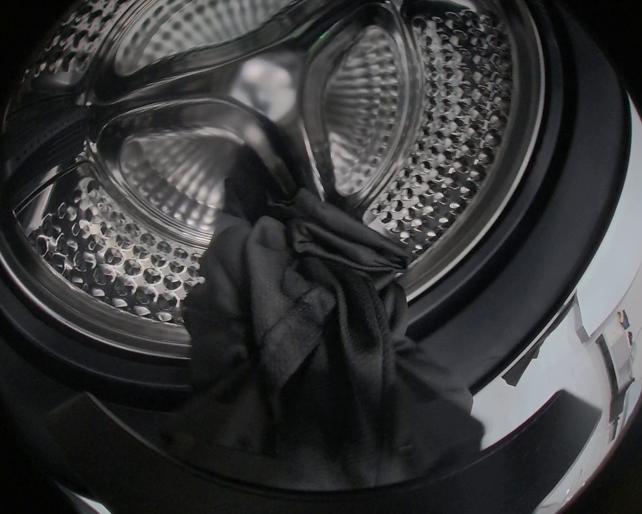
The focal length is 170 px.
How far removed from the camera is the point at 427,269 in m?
0.119

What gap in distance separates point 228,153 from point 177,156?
7.0cm

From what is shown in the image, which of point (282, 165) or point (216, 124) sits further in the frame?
point (282, 165)

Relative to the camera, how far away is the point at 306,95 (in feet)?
0.536

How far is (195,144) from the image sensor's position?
0.551 ft

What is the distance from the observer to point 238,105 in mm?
149

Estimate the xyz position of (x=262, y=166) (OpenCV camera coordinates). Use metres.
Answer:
(-0.079, -0.123, 0.216)

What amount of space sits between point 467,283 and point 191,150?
320mm

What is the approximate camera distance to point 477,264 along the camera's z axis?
0.097 meters

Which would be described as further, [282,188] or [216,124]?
[282,188]

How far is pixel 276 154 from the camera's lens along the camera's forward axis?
20.8 centimetres

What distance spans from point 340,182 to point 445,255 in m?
0.217

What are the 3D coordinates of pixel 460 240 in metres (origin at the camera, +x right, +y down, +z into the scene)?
(0.108, -0.012, 0.111)

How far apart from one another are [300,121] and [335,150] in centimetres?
6.9

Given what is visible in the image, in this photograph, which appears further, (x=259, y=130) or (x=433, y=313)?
(x=259, y=130)

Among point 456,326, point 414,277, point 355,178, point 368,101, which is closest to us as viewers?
point 456,326

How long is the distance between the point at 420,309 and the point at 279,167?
23.5 centimetres

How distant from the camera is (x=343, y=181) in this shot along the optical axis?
28.1 cm

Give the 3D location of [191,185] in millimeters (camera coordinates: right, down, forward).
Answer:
(-185, -102, 205)

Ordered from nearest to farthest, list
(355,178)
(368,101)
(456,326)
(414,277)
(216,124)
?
1. (456,326)
2. (414,277)
3. (216,124)
4. (368,101)
5. (355,178)

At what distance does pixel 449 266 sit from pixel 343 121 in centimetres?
23.3

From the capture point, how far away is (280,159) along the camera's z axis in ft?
0.707

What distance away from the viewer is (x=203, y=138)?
0.545 ft
